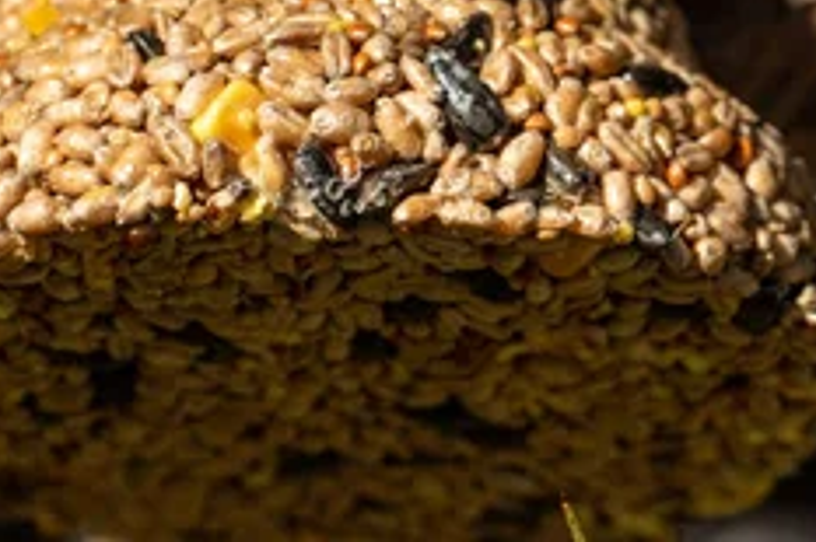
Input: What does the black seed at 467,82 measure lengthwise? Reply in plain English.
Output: At full length, the black seed at 467,82 measures close to 0.011 m.
